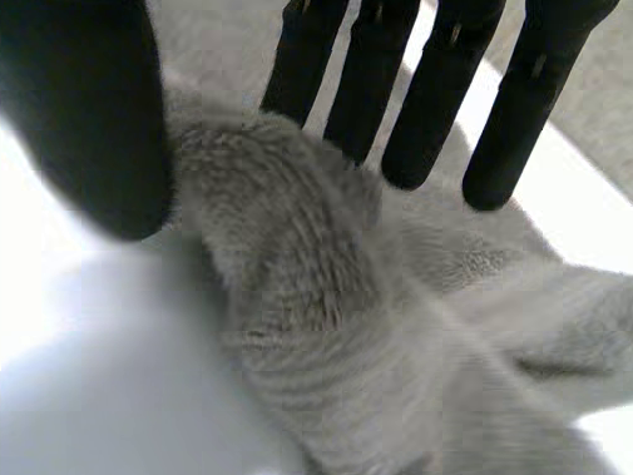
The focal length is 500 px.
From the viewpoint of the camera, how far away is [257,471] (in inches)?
5.26

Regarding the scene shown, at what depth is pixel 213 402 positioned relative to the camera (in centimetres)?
13.9

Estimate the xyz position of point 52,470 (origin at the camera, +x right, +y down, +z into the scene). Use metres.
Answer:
(-0.061, 0.054, 0.115)

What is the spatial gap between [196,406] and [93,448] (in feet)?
0.088

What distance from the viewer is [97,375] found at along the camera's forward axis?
13.0 centimetres

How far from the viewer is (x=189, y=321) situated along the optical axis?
14.9 centimetres

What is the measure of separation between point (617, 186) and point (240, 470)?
590mm

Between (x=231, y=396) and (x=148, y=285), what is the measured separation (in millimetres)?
42

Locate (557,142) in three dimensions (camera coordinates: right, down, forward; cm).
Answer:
(26.8, -10.6, 54.5)

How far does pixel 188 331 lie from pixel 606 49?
0.603 m

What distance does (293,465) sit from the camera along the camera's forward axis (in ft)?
0.452

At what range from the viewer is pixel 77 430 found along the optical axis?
122 mm

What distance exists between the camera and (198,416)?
0.444 ft

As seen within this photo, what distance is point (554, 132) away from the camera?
1.871 ft

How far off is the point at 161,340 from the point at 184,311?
0.039ft

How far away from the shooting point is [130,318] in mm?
142

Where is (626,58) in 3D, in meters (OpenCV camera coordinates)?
(0.348, -0.202, 0.545)

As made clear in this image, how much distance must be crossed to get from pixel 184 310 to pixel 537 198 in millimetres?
335
